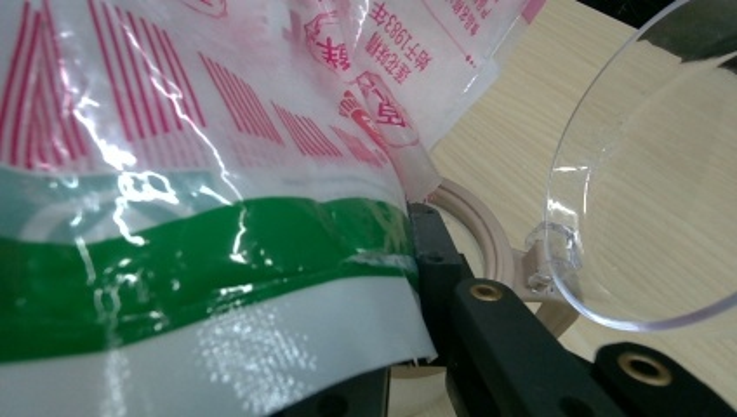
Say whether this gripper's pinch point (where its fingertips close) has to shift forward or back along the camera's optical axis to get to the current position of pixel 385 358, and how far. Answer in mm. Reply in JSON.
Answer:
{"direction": "back", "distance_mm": 49}

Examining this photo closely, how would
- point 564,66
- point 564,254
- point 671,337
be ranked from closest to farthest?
point 564,254
point 671,337
point 564,66

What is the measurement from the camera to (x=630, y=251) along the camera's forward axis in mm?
246

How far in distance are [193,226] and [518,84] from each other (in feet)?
1.224

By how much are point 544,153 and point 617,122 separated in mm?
195

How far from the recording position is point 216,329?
0.177 ft

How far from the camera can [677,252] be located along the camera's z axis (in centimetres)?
24.6

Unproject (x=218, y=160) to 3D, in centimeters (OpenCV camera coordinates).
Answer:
(-2.4, -0.8, 6.1)

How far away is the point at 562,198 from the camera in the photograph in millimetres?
126

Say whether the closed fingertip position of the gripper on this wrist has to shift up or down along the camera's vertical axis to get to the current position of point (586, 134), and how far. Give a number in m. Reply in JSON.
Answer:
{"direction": "up", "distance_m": 0.031}

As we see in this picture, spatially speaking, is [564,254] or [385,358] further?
[564,254]

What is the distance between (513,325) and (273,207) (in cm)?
4.6

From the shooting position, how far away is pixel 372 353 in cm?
6.3

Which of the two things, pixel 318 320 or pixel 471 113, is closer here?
pixel 318 320

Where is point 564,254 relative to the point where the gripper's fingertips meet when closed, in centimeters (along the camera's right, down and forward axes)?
(5.5, 0.8, 0.9)

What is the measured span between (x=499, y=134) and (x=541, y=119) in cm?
4.8

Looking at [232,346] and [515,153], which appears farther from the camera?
[515,153]

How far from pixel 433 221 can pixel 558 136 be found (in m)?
0.268

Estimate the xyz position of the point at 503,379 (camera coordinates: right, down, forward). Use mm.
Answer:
(20, 25, 55)

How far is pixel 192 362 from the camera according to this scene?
5.2 cm

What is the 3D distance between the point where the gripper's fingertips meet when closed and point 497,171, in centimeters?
20.1

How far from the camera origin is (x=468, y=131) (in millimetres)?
318

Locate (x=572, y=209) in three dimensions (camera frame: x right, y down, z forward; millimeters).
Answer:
(69, 0, 126)

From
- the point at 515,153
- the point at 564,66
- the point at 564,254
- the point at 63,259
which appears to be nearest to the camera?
the point at 63,259

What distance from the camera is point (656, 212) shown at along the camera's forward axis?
10.52 inches

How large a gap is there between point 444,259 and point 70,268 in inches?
2.57

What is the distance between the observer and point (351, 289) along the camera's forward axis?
6.6cm
